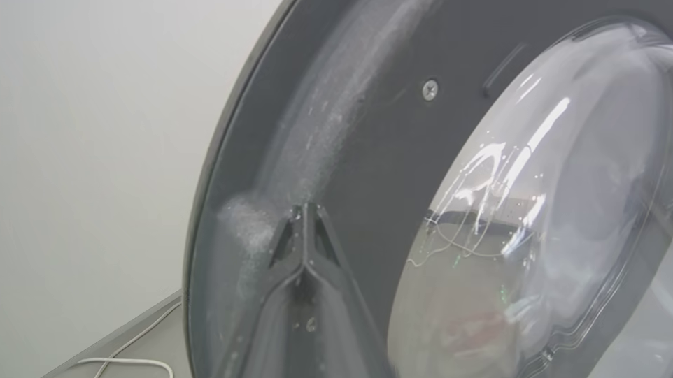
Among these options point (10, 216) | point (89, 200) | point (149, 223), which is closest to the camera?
point (10, 216)

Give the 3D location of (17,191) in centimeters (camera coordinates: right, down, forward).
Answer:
(-58.6, 0.4, 57.6)

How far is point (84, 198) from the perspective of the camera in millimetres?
663

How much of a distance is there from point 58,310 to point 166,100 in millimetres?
510

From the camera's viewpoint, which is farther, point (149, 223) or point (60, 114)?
point (149, 223)

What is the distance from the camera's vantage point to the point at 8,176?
0.562 metres

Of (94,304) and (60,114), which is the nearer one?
(60,114)

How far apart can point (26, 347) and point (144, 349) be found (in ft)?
0.830

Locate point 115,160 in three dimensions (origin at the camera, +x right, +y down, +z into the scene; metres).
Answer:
(-0.462, -0.060, 0.684)

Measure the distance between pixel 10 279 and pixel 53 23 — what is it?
1.601ft

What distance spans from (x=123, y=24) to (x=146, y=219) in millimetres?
411

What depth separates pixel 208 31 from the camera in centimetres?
72.3

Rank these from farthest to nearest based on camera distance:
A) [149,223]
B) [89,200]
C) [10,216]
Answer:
[149,223]
[89,200]
[10,216]

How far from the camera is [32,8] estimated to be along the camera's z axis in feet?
1.726

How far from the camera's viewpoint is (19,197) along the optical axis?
22.85 inches

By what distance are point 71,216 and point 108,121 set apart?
20.6 centimetres

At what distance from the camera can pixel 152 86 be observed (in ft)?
2.274

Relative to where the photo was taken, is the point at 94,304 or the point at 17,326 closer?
the point at 17,326

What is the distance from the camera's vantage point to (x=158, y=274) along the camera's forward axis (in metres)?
0.823

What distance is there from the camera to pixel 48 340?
680 millimetres

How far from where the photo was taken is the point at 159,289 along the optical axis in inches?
32.98

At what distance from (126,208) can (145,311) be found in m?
0.284

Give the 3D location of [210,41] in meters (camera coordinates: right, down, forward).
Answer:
(-0.275, -0.322, 0.733)
